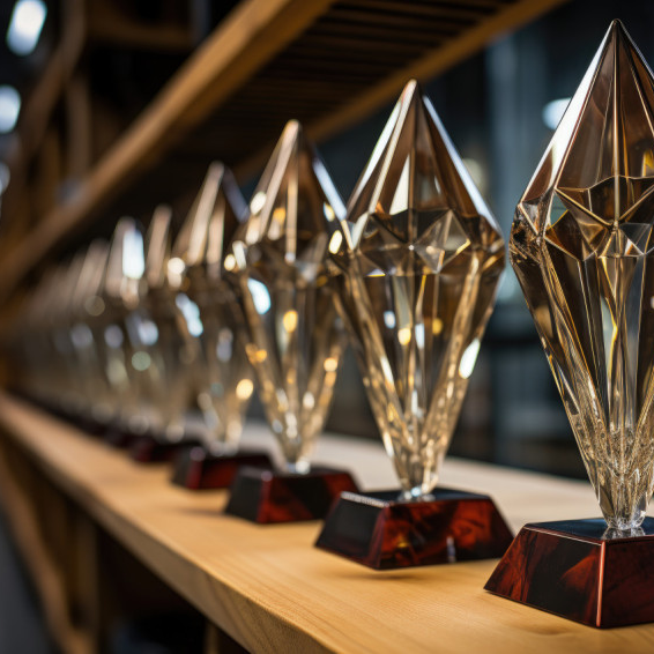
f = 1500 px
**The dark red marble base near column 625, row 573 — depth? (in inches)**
Estimated at 28.5 inches.

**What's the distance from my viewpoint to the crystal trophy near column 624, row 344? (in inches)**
Somewhere near 29.7 inches.

